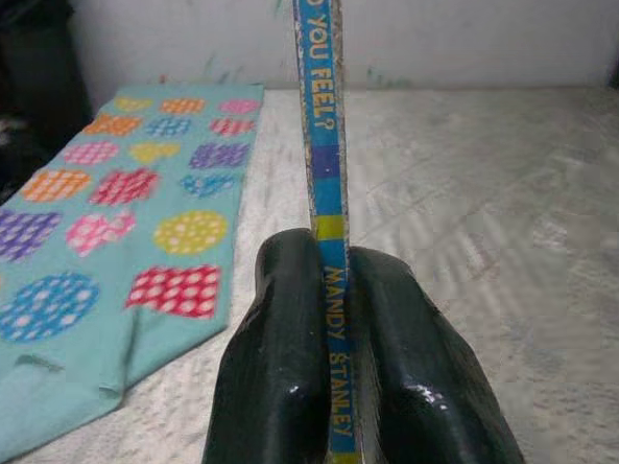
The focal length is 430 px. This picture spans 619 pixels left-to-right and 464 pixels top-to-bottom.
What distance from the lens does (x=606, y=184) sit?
910 millimetres

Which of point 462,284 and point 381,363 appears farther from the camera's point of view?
point 462,284

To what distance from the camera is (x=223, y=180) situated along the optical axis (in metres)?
0.886

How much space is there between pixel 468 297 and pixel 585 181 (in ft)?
1.711

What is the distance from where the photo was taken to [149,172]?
911 millimetres

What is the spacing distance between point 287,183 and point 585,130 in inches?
33.94

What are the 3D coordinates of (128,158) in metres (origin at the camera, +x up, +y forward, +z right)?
(0.168, 0.964, -0.413)

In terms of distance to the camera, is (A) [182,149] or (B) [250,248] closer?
(B) [250,248]

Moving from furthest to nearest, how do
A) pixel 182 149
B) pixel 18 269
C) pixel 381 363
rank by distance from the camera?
pixel 182 149
pixel 18 269
pixel 381 363

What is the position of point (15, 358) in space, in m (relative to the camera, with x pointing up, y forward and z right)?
(-0.155, 0.510, -0.359)

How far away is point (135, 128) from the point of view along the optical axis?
43.33 inches

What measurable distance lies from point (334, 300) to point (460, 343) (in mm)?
29

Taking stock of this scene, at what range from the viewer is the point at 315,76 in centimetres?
8.0

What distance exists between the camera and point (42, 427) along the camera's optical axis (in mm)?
430

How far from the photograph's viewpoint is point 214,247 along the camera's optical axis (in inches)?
27.58

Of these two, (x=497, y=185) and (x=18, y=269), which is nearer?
(x=18, y=269)

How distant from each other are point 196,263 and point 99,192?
32.4 cm

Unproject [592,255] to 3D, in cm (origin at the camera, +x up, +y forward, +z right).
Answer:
(-3.9, 70.1, 46.5)

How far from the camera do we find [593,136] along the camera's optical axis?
3.701 feet

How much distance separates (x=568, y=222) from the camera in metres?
0.784

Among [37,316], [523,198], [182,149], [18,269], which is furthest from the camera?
[182,149]

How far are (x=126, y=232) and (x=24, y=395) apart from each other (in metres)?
0.323

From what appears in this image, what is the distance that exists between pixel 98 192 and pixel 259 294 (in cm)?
86.9
